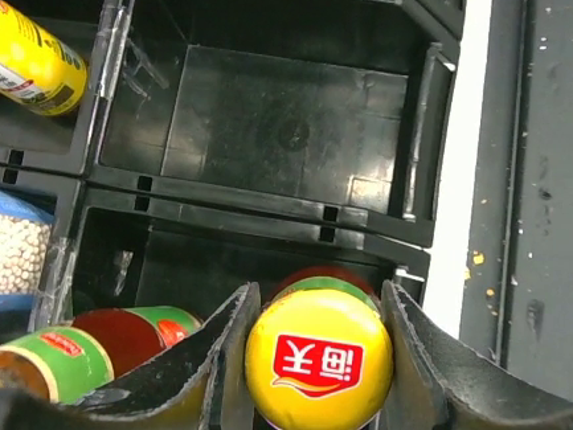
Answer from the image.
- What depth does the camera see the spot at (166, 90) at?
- About 321 mm.
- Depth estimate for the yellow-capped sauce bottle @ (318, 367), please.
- About 110 mm.
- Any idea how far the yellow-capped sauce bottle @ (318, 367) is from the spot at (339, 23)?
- About 218 mm.
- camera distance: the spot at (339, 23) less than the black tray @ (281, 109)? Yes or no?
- Yes.
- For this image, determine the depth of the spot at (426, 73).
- About 280 mm.
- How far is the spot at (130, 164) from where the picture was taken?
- About 290 mm.
